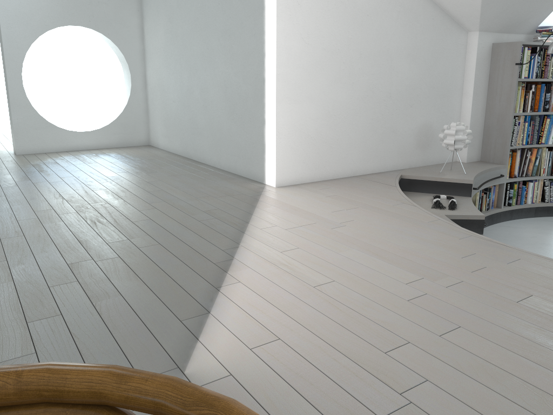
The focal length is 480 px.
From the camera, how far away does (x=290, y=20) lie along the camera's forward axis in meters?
4.09

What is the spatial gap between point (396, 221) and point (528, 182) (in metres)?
3.35

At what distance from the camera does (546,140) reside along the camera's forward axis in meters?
5.69

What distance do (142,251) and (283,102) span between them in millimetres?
2034

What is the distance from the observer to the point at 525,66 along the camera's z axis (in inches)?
210

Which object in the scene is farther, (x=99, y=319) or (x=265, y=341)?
(x=99, y=319)

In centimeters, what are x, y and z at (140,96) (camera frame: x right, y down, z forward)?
(-195, -137, 683)

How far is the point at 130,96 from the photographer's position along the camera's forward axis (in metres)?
6.76

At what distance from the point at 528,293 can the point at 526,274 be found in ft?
0.81

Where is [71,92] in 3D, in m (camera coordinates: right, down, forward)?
(-4.27, -2.10, 9.98)

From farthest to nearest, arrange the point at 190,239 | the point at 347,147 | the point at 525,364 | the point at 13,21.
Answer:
1. the point at 13,21
2. the point at 347,147
3. the point at 190,239
4. the point at 525,364

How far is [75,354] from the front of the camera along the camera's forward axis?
1709 millimetres

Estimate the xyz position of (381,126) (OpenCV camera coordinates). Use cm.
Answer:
(108, -69, 494)

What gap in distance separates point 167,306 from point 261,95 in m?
2.68

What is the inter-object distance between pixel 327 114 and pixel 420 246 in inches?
79.4

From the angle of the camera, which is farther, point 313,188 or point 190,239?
point 313,188

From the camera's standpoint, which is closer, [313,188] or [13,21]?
[313,188]

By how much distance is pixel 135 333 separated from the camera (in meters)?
1.85

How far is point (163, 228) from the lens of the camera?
316 cm

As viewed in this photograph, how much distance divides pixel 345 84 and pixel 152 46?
124 inches

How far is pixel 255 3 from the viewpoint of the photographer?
13.9 feet

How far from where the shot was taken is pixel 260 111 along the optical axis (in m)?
4.39

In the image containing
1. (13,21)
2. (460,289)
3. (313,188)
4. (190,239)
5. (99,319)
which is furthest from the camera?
(13,21)
